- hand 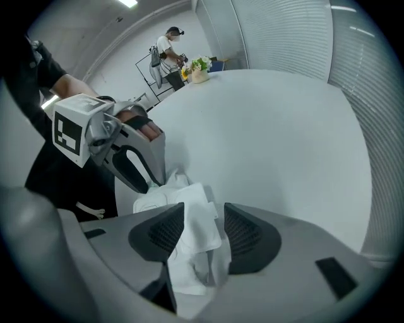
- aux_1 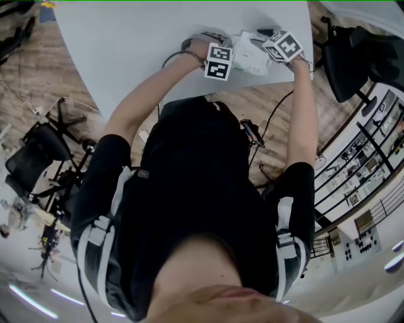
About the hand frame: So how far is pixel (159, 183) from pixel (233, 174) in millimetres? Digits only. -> 132
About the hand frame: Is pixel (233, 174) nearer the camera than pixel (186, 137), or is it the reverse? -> pixel (233, 174)
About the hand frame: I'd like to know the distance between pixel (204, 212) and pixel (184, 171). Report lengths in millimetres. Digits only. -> 106
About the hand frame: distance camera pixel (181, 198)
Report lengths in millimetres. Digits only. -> 133
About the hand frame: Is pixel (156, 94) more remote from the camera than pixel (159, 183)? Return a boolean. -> True
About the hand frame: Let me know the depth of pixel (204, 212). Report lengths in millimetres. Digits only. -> 116
